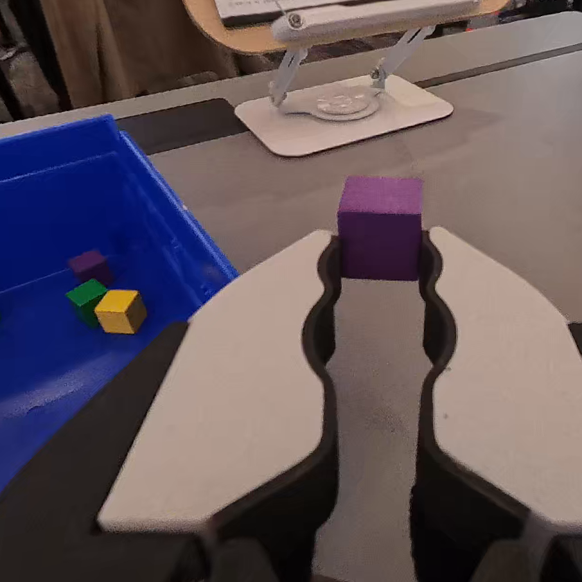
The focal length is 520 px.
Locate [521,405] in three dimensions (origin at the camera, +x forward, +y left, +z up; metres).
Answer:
(0.073, -0.035, -0.017)

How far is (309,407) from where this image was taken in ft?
0.26

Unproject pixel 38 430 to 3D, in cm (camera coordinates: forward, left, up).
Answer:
(31.2, 13.1, -7.5)

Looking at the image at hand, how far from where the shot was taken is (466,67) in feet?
2.24

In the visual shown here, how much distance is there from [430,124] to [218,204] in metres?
0.26

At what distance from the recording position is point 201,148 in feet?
1.87

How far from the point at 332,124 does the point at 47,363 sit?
37.2 cm

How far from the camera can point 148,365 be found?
9.1cm

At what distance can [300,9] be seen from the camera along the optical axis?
43.6 cm

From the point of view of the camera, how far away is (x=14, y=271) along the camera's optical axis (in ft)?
1.34

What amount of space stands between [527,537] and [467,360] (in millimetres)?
29

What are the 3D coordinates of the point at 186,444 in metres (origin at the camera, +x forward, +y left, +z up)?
(0.076, 0.013, -0.021)

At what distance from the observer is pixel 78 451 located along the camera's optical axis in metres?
0.08

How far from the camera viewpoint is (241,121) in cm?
61.3

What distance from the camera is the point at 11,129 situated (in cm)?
65.7
